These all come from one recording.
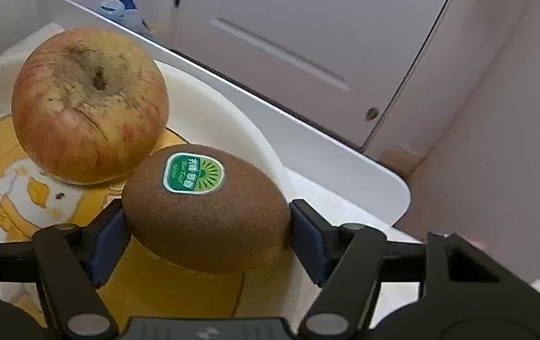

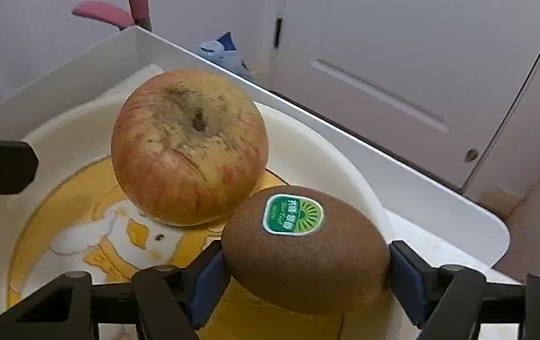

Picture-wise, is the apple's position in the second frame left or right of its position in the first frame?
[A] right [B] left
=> A
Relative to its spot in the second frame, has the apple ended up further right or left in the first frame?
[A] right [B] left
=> B
